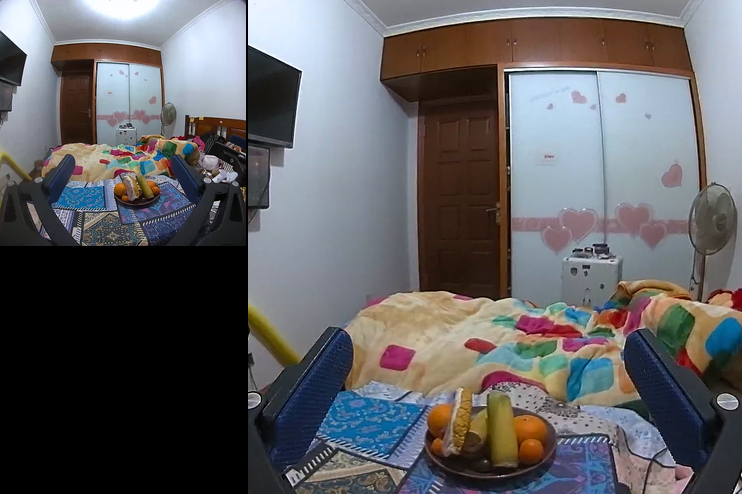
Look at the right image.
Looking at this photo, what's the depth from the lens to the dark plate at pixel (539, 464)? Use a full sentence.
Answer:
The camera sees the dark plate at pixel (539, 464) at a depth of 0.353 m.
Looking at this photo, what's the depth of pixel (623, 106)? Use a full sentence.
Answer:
The camera sees pixel (623, 106) at a depth of 2.078 m.
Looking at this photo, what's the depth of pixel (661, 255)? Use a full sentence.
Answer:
The camera sees pixel (661, 255) at a depth of 2.119 m.
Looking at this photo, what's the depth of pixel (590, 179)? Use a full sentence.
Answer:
The camera sees pixel (590, 179) at a depth of 2.189 m.
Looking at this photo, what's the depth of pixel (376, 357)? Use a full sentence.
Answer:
The camera sees pixel (376, 357) at a depth of 0.825 m.
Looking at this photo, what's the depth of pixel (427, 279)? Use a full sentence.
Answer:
The camera sees pixel (427, 279) at a depth of 3.085 m.
